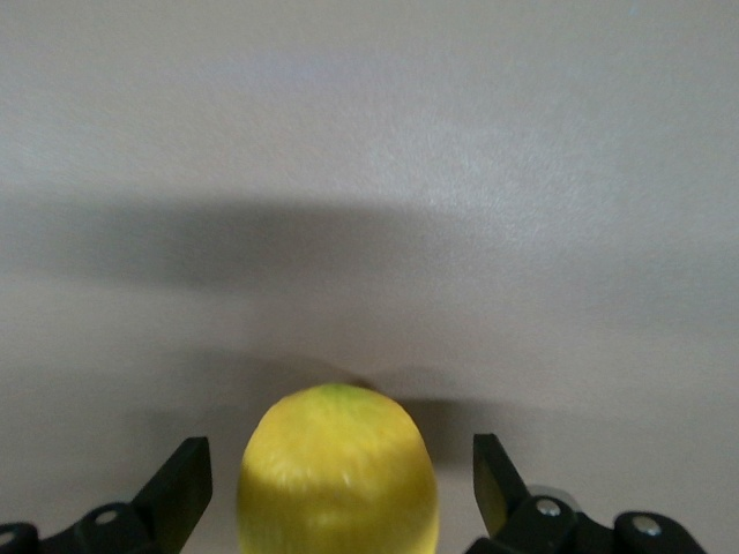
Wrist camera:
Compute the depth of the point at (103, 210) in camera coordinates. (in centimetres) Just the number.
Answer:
14.6
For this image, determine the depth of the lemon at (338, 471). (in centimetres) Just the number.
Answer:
12.0
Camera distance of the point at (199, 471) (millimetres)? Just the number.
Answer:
139
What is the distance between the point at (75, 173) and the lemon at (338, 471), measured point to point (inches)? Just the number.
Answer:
4.9
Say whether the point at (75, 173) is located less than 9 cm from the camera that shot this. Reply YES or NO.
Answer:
NO
